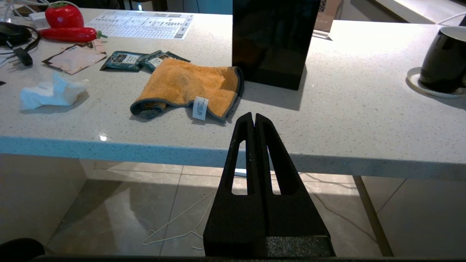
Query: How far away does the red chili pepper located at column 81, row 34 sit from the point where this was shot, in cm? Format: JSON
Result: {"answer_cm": 57.1}
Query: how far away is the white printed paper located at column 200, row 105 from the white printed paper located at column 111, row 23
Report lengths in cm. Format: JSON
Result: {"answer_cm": 54.3}
